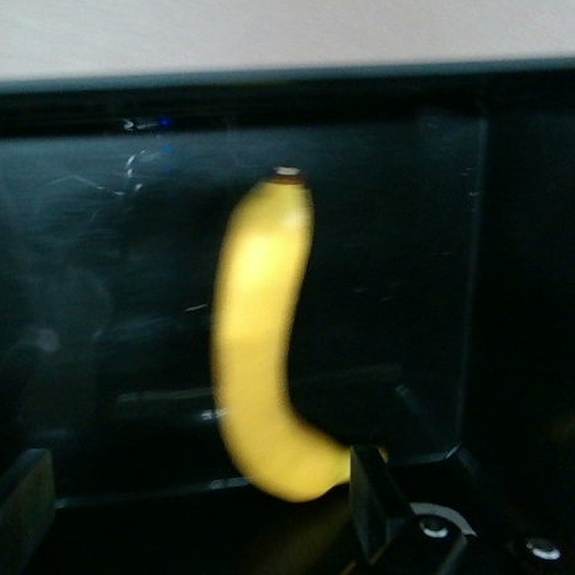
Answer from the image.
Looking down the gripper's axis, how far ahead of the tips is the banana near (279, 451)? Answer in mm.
97 mm
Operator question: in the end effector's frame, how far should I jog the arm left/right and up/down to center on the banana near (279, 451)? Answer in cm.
3.3 cm to the right / 4.3 cm down
